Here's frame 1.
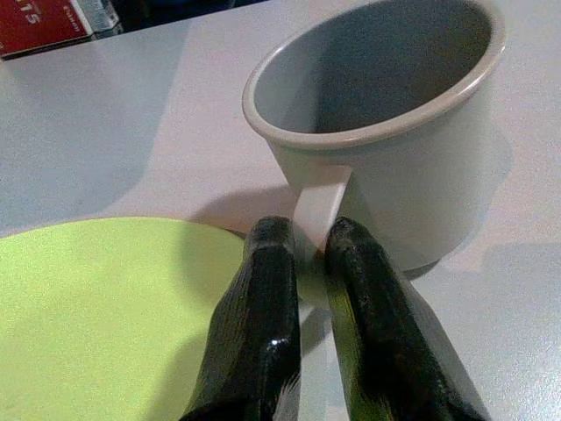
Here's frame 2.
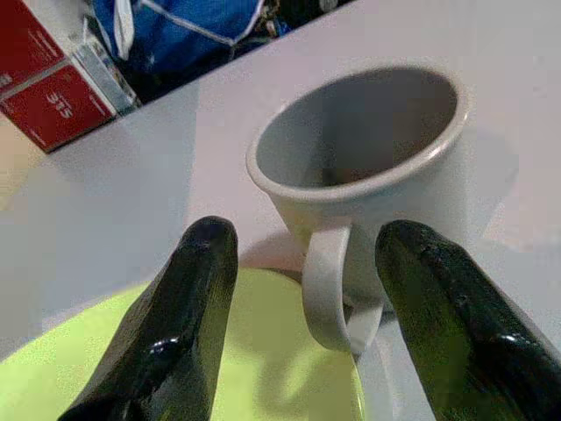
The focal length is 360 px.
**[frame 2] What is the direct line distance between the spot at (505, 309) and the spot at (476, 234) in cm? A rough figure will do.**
11

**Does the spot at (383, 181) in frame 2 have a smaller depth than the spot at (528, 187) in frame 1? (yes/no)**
Yes

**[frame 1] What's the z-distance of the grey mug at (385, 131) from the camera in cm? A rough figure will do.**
9

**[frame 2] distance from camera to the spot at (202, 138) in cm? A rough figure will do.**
37

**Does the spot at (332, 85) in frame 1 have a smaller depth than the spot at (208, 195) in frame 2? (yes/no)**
Yes

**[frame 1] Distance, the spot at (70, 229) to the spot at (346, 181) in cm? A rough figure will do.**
17

